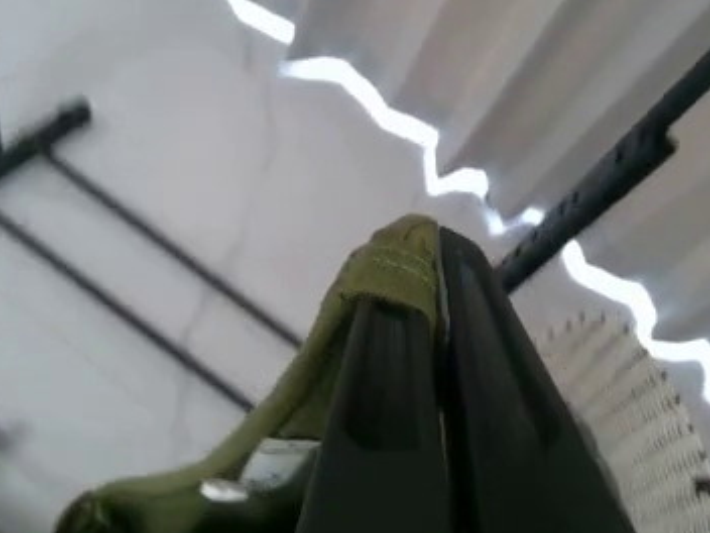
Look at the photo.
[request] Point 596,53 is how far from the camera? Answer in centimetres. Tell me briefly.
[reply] 113.3 centimeters from the camera.
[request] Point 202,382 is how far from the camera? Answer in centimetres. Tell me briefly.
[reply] 103.2 centimeters from the camera.
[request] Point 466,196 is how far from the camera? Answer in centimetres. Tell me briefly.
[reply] 145.9 centimeters from the camera.
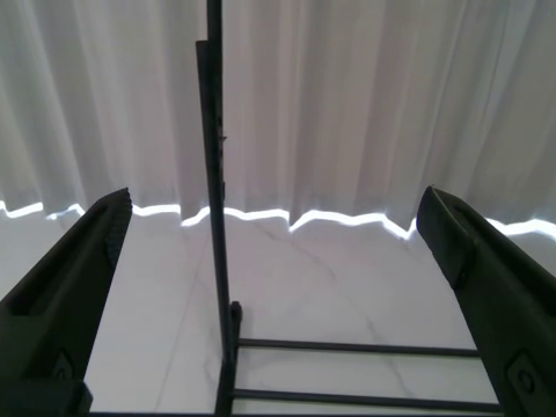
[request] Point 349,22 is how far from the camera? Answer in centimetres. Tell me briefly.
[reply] 112.2 centimeters from the camera.
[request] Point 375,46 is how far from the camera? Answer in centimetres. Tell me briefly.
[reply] 115.5 centimeters from the camera.
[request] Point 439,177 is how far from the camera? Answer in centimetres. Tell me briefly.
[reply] 137.1 centimeters from the camera.
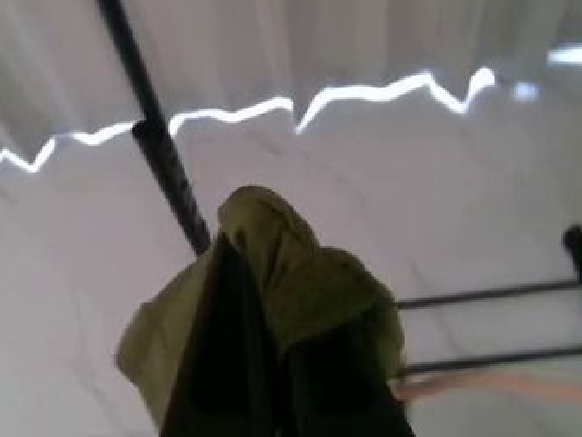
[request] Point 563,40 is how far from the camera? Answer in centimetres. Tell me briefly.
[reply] 152.0 centimeters from the camera.
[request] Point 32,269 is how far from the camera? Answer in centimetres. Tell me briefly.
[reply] 137.9 centimeters from the camera.
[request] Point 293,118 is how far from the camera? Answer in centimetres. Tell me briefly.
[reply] 154.6 centimeters from the camera.
